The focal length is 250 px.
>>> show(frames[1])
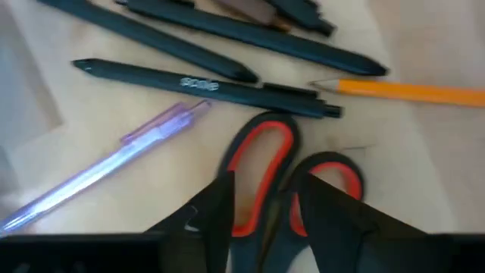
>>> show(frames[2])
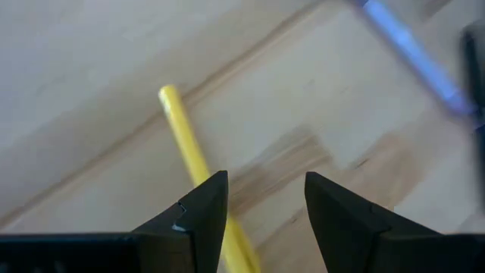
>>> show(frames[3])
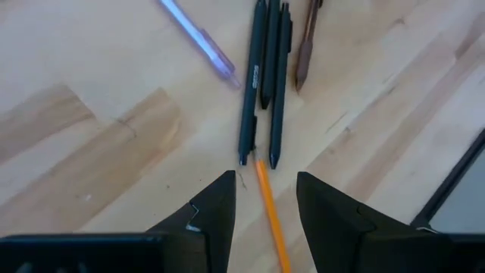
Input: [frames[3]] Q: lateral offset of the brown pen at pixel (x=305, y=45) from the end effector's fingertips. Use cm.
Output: The lateral shift required before the jaws line up with the brown pen at pixel (x=305, y=45) is 4.4 centimeters right.
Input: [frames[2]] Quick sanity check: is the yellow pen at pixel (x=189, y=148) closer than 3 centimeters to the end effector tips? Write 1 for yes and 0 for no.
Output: 0
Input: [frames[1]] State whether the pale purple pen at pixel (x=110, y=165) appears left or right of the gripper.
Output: Aligning the TCP with the pale purple pen at pixel (x=110, y=165) requires a shift to the left.
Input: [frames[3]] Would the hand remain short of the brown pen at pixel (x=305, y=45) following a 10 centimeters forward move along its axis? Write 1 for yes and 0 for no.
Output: 1
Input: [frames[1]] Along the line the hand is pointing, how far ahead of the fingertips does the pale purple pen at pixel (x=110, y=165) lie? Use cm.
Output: For the fingertips to be even with the pale purple pen at pixel (x=110, y=165), the arm must advance 3.0 centimeters.
